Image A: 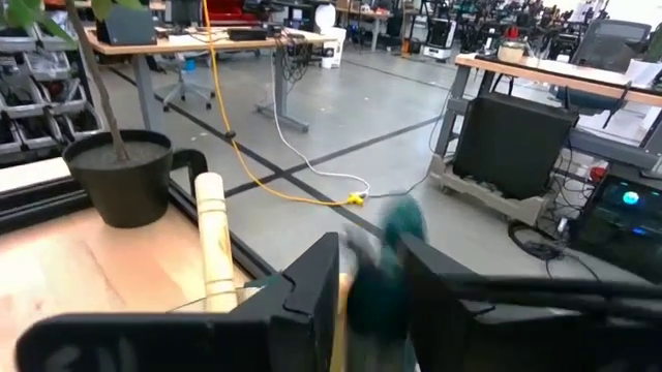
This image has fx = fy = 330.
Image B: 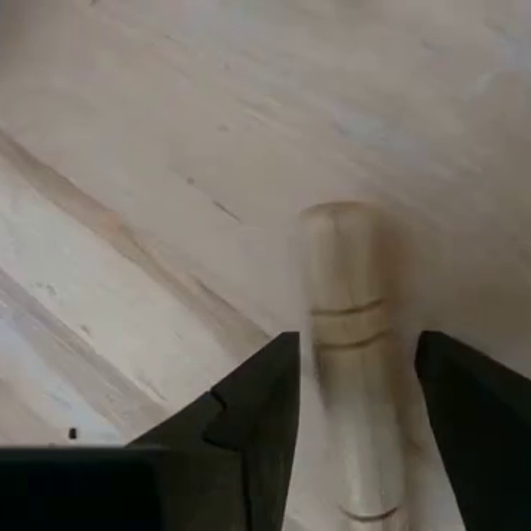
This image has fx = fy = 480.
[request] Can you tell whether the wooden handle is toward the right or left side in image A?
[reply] left
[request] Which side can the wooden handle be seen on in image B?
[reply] right
